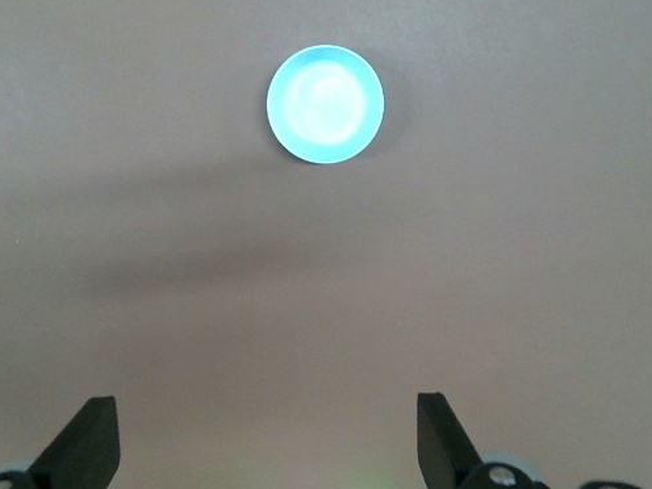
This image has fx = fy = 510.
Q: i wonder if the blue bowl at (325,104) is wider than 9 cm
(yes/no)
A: Yes.
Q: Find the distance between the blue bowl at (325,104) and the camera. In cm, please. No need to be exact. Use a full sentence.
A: In this image, the depth of the blue bowl at (325,104) is roughly 56 cm.
